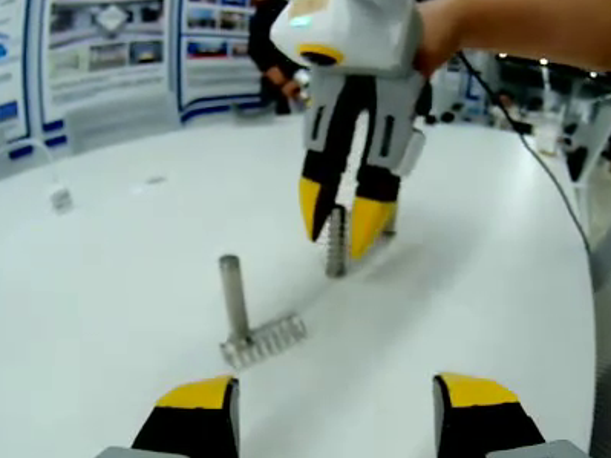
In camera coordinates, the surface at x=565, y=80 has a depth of 311.7 cm.
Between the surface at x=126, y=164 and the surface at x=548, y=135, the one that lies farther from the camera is the surface at x=548, y=135.
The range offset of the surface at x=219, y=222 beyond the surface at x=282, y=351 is 16.7 cm.
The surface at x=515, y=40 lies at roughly 18.2 cm from the camera.
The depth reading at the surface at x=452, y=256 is 28.2 cm.
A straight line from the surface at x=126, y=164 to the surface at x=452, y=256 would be 66.6 cm long.
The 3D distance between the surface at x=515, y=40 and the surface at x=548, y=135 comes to 95.5 cm.
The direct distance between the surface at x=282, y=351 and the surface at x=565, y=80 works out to 516.1 cm.
